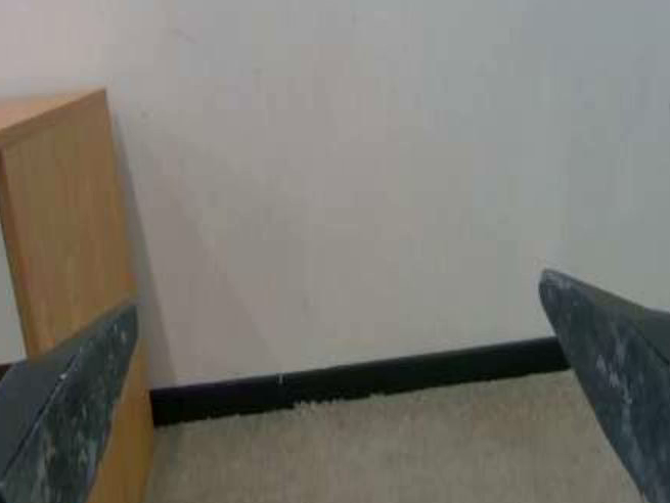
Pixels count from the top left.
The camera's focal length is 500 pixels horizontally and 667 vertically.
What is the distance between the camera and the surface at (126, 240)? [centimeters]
Its depth is about 74.0cm.

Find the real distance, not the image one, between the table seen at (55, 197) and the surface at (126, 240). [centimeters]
They're about 23.3cm apart.

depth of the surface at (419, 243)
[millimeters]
853mm from the camera.

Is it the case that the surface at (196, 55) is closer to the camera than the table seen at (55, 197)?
No.

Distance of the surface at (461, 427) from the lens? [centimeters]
Roughly 85.1cm.

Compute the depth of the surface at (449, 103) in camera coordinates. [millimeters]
795mm from the camera.

